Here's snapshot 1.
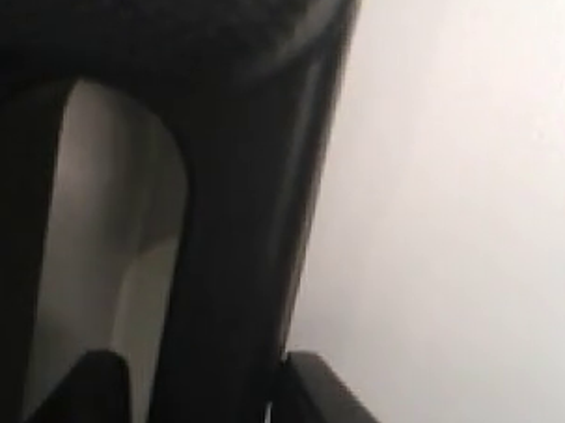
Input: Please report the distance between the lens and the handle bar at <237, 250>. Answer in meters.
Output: Around 0.104 m.
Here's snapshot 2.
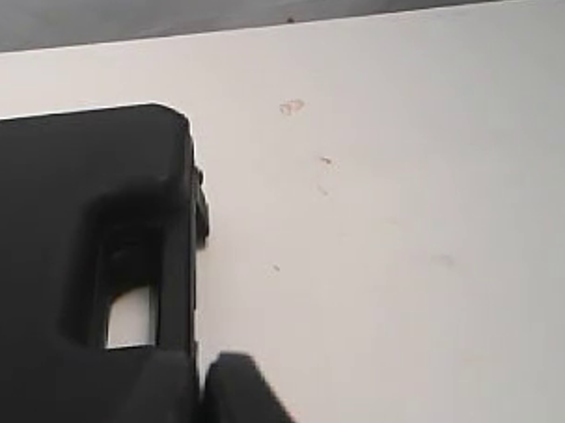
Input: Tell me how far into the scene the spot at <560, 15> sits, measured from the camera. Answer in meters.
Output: Around 0.663 m.
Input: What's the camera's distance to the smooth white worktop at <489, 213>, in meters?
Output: Around 0.472 m.
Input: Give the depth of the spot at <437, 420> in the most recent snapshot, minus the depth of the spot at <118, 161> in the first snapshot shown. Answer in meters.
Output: 0.217 m.
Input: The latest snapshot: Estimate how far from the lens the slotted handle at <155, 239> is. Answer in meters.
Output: Around 0.412 m.
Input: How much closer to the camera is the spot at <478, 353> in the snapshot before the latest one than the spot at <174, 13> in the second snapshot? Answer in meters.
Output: 0.817 m.
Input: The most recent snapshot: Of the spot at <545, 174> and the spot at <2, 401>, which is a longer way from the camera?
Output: The spot at <545, 174>.
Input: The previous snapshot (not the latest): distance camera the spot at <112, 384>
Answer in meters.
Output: Around 0.103 m.
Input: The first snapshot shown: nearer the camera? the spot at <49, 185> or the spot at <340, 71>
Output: The spot at <340, 71>.
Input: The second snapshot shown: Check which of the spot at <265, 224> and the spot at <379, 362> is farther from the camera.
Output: The spot at <265, 224>.
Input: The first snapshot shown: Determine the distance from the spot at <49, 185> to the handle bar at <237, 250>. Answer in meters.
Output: Around 0.050 m.
